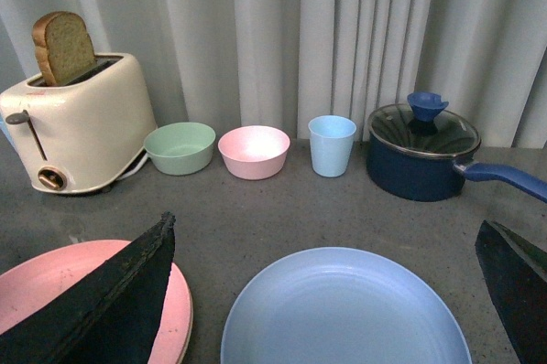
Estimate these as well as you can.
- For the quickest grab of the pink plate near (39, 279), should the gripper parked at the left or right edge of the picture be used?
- Left
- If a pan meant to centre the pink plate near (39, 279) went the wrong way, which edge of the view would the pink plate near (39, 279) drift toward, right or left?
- Left
